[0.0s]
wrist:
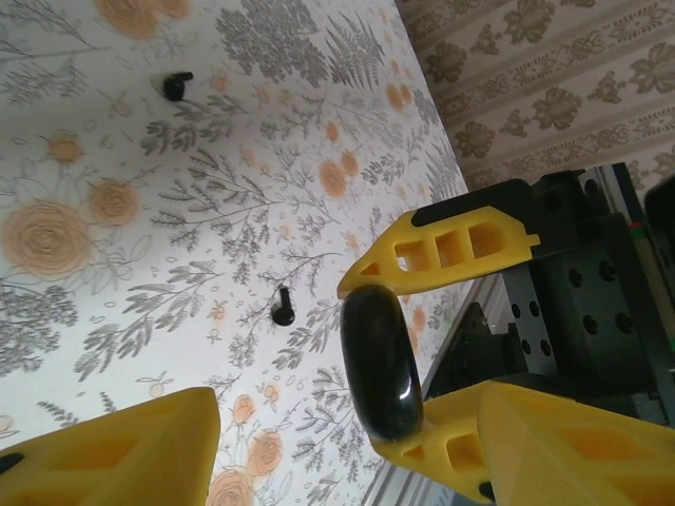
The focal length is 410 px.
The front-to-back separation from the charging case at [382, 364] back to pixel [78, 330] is 107 mm.
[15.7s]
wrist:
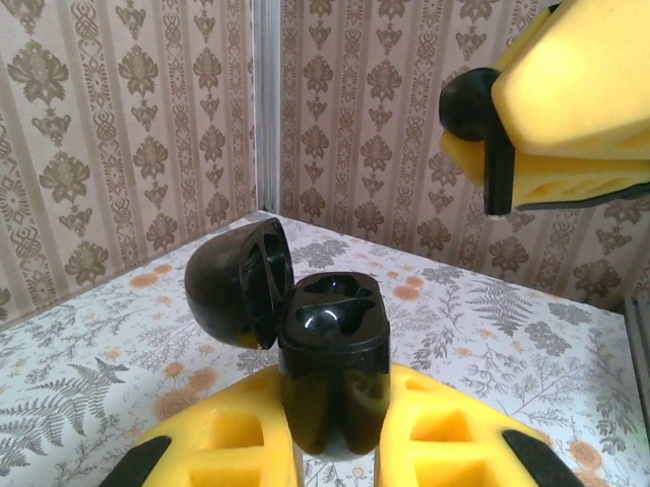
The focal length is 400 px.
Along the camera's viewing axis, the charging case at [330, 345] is 62 mm out.
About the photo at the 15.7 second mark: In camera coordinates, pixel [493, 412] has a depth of 67 mm.
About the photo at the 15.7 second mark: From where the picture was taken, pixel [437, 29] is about 648 mm away.
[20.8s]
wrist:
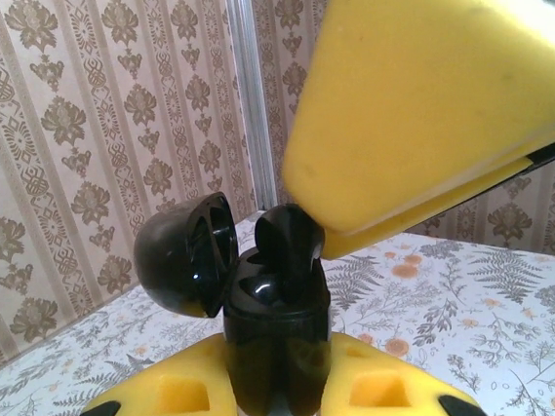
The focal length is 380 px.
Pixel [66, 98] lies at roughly 575 mm from the camera.
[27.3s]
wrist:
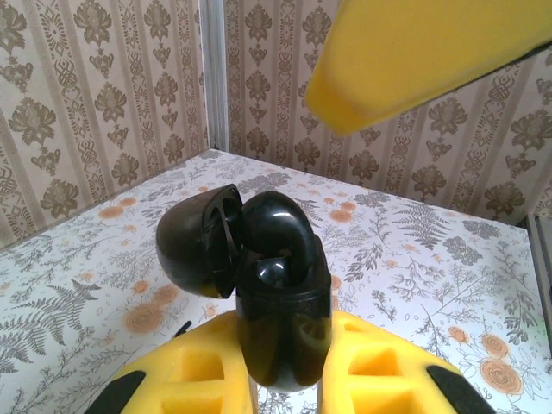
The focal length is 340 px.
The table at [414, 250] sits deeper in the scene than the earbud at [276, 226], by 456 mm.
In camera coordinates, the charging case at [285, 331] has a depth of 62 mm.
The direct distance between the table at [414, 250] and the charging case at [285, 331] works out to 520 mm.
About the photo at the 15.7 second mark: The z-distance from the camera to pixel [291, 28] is 775 mm.
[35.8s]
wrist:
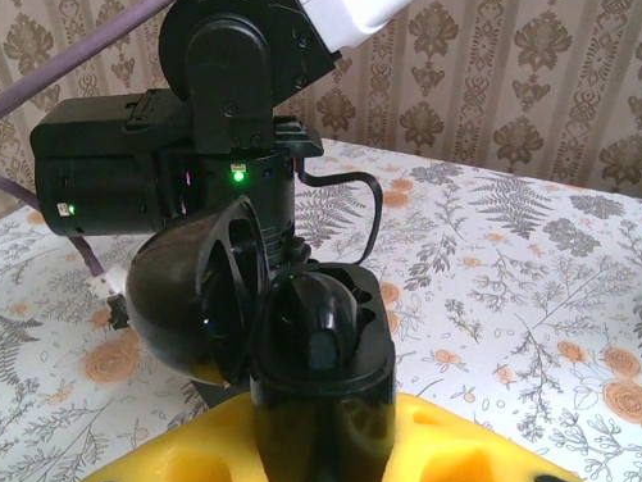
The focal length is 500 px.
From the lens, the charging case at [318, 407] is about 60 mm away.
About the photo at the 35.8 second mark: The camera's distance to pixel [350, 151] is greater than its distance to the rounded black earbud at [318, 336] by 667 mm.
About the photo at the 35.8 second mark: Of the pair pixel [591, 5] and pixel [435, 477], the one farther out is pixel [591, 5].
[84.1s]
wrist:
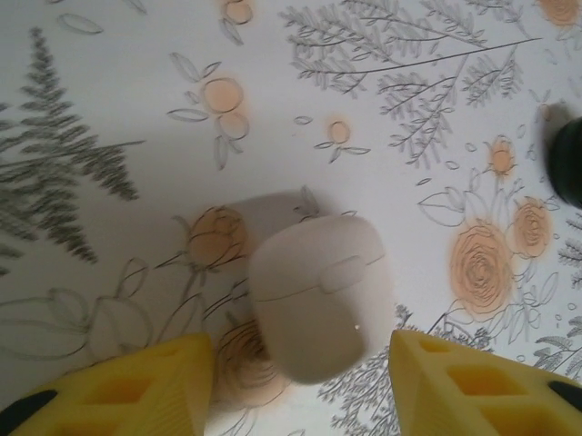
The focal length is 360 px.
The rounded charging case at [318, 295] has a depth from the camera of 94 mm.
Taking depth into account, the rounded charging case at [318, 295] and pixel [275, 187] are 40 mm apart.
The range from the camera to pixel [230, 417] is 103 mm.
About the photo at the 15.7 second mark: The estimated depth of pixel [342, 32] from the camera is 727 mm.
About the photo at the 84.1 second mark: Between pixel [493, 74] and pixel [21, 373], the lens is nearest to pixel [21, 373].
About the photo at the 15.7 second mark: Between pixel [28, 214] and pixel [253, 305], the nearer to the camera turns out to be pixel [253, 305].
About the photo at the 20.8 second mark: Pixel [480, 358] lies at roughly 428 mm from the camera.
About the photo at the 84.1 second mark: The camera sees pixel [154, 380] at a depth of 71 mm.
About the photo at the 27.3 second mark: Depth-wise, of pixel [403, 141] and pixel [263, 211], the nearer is pixel [263, 211].
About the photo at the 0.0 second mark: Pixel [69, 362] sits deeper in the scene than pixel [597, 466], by 151 mm.
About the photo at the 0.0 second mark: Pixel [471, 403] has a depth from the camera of 138 mm.
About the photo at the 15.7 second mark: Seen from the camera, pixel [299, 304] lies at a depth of 77 mm.
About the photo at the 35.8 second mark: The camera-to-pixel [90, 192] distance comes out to 244 mm.
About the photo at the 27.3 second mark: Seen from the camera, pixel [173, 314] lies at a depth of 407 mm.
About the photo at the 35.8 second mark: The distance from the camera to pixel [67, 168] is 242 mm.
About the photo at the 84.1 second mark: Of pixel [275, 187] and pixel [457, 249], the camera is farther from pixel [457, 249].
